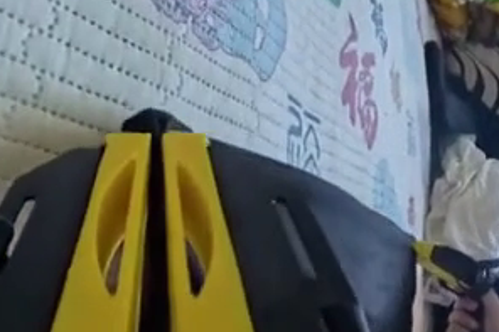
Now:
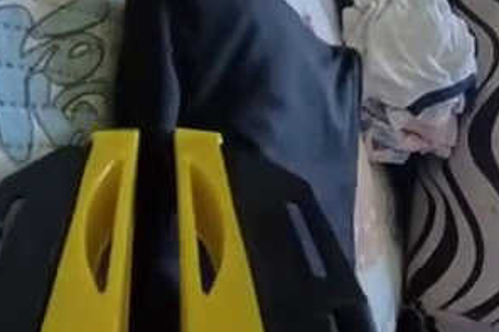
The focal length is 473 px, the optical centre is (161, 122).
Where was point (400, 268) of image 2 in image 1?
out of view
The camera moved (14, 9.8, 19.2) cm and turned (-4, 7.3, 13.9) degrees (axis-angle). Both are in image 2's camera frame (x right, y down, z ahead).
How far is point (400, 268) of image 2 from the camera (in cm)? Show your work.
In image 1: out of view, so can't triangulate
Depth: about 60.9 cm
